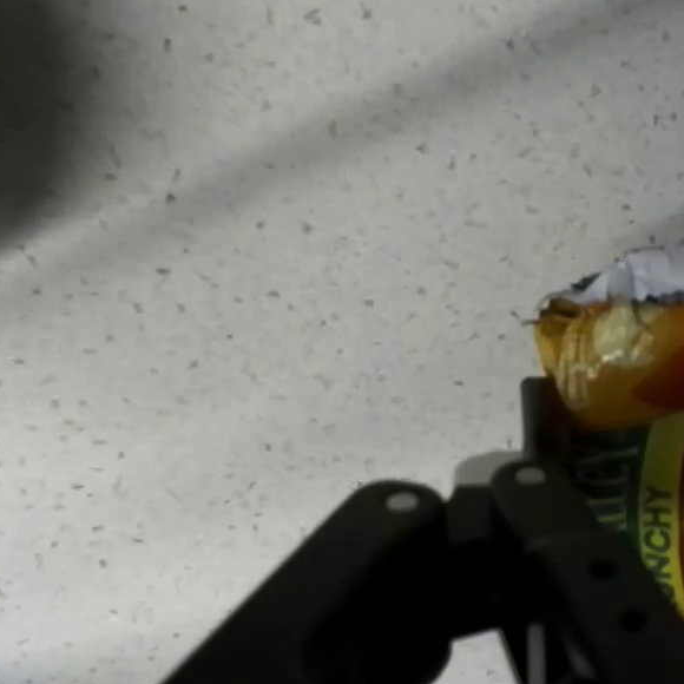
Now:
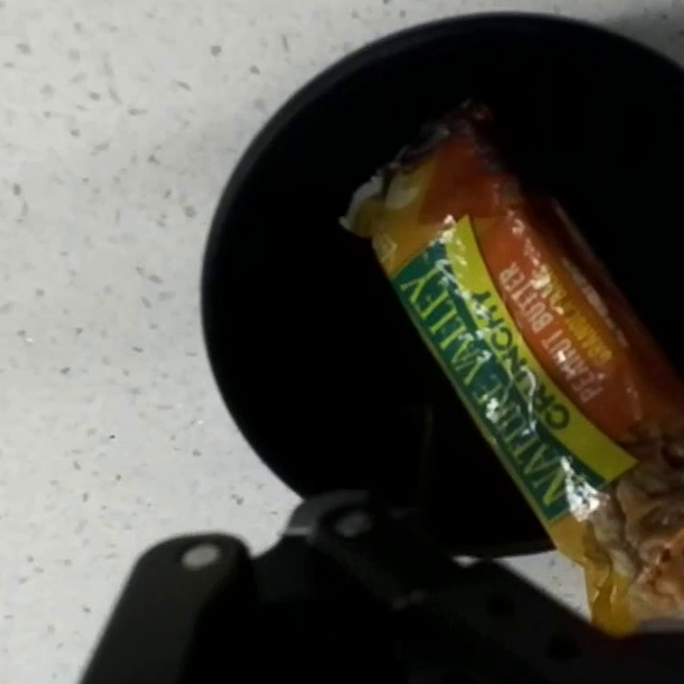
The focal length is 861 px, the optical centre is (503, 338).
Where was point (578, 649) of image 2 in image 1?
on the gripper
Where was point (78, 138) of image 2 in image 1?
out of view
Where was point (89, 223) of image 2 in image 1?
out of view
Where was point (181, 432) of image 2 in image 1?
out of view
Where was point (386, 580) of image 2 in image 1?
on the gripper
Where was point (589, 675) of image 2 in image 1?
on the gripper
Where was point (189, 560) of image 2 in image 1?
on the gripper
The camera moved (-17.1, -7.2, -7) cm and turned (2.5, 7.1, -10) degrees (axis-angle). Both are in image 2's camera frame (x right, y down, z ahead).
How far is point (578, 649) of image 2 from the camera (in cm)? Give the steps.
Same point in image 1: it moves with the camera, so can't triangulate
Depth by eye ≈ 8.3 cm
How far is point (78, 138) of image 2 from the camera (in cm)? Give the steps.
Same point in image 1: out of view, so can't triangulate
Depth by eye ≈ 21.2 cm
